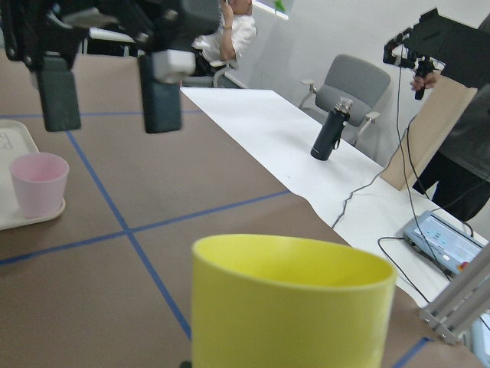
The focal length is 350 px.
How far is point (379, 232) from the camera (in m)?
1.011
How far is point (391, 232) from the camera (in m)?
1.030
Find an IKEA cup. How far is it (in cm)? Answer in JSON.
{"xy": [283, 302], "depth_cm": 9.1}
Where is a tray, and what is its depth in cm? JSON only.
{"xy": [16, 139], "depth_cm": 68.9}
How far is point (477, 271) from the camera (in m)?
0.535
